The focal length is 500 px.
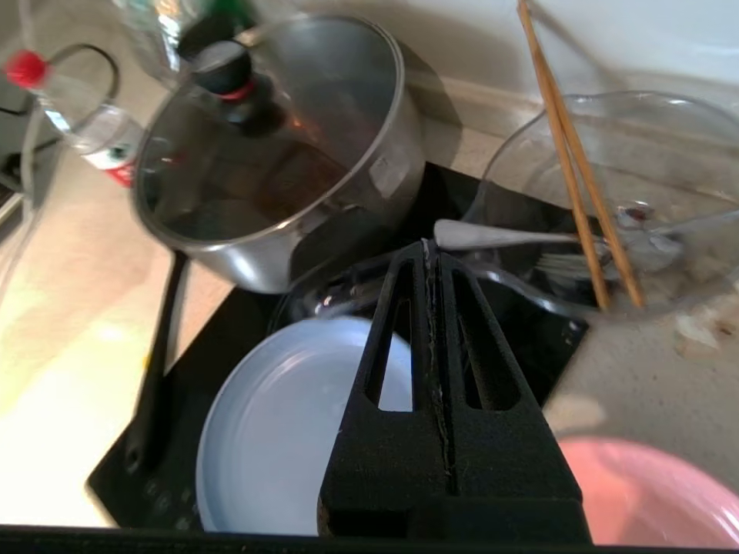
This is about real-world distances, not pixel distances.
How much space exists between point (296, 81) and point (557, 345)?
32.1cm

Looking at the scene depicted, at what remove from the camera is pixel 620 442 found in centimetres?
29.5

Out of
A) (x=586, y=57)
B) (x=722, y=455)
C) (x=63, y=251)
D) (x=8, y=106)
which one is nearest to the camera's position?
(x=722, y=455)

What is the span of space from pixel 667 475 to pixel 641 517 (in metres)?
0.029

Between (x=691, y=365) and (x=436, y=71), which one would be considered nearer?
(x=691, y=365)

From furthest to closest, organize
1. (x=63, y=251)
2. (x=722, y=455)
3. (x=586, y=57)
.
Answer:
1. (x=63, y=251)
2. (x=586, y=57)
3. (x=722, y=455)

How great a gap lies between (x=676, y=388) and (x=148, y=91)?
72.1cm

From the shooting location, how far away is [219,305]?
19.51 inches

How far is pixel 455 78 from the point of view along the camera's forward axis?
0.469 metres

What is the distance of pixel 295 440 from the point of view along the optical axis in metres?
0.393

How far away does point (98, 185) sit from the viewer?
66.5 cm

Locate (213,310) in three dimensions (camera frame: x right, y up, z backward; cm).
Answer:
(-15.5, -3.4, -49.8)

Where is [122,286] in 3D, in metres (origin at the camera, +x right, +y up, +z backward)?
(-0.275, -0.011, -0.559)

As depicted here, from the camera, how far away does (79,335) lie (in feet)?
1.794

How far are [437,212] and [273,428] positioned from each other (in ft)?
0.755

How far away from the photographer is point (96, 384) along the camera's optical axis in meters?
0.507

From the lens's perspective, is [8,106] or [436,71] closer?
[436,71]

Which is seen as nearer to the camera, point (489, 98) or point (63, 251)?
point (489, 98)

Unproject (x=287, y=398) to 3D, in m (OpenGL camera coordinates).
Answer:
(-0.067, -0.099, -0.407)

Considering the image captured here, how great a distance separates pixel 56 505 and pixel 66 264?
28.3cm

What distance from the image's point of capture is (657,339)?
322 mm

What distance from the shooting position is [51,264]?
61.7cm

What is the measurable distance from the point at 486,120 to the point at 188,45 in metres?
0.303
